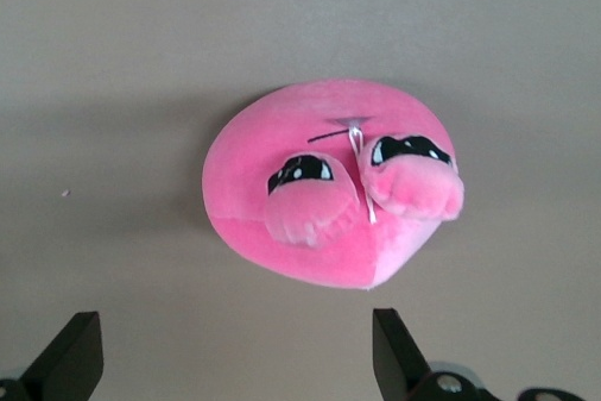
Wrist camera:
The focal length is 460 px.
Query: width of the plush? Use a full sentence.
Result: For the plush, the width is 0.167 m.
